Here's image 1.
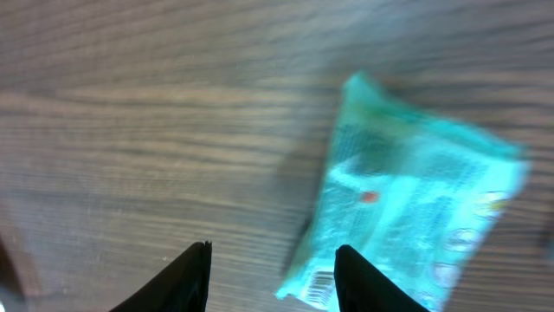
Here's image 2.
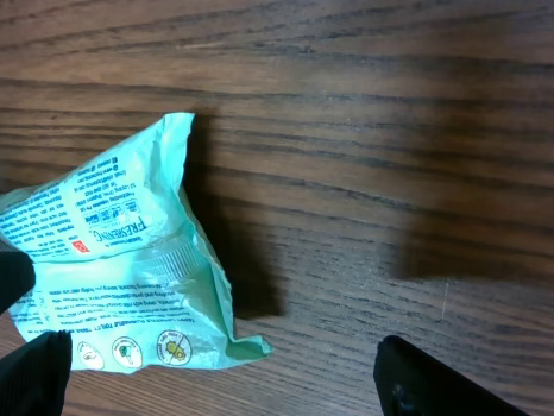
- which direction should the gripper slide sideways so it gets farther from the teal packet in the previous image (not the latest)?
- left
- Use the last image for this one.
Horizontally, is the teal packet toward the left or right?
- left
